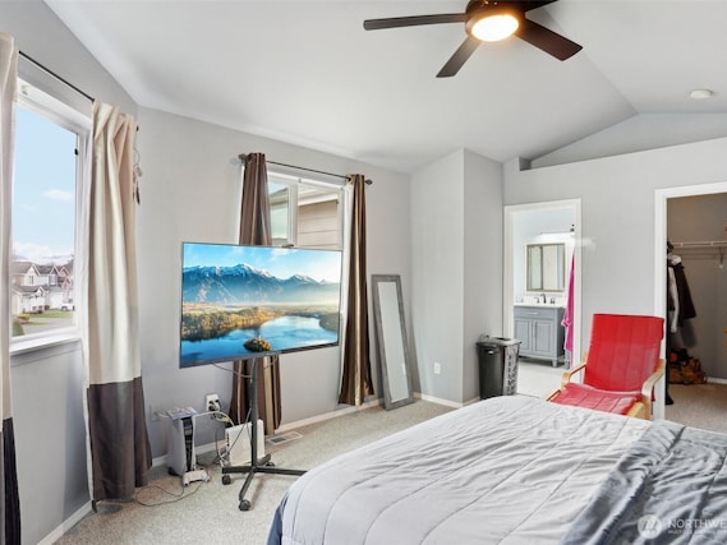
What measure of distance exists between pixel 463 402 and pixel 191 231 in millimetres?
3037

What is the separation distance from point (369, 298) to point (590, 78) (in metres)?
2.64

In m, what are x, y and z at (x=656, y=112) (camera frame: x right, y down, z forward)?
(2.78, -1.52, 4.50)

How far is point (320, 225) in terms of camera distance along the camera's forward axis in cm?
434

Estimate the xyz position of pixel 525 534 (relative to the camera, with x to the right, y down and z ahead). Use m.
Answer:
(0.42, 0.68, 1.22)

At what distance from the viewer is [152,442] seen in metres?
3.09

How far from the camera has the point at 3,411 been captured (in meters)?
1.65

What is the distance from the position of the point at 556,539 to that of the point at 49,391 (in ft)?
7.31

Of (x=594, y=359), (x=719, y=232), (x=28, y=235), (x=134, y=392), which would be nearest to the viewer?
(x=28, y=235)

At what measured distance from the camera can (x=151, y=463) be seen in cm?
295

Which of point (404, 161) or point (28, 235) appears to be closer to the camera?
point (28, 235)

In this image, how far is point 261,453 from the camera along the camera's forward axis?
10.6ft

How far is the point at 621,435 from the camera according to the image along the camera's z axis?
6.47ft

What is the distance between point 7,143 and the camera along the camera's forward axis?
1.71 metres

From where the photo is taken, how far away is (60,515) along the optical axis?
2243mm

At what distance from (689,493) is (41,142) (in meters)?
3.07

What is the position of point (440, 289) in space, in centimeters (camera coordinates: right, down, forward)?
(79, 17, 481)

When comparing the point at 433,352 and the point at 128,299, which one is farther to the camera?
the point at 433,352

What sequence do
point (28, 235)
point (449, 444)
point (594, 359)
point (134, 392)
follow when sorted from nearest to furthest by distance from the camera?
point (449, 444), point (28, 235), point (134, 392), point (594, 359)

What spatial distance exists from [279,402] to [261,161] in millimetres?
1925

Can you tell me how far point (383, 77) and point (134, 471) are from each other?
2946 mm

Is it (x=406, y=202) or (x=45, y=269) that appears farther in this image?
(x=406, y=202)

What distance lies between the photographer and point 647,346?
376 centimetres
